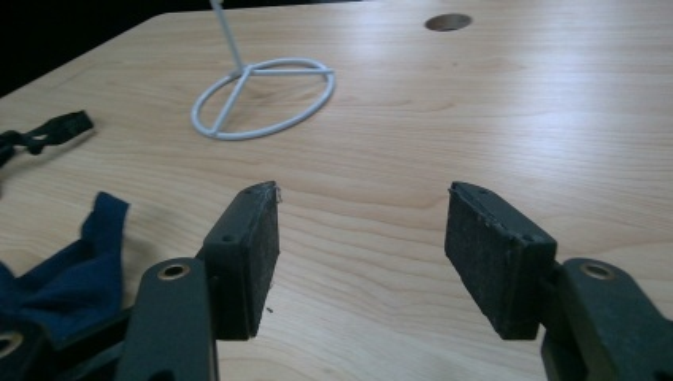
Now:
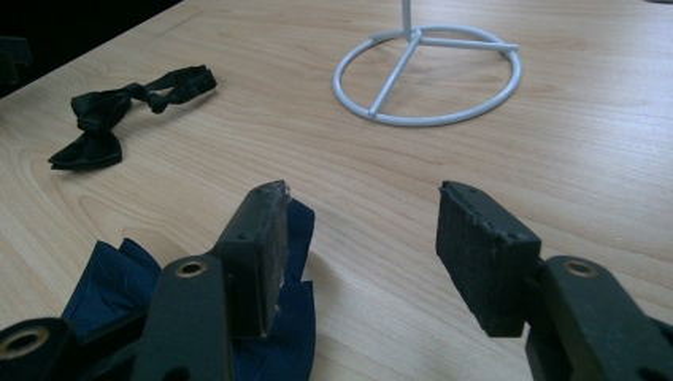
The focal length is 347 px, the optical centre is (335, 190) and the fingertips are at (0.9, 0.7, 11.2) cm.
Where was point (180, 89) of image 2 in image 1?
[56, 132]
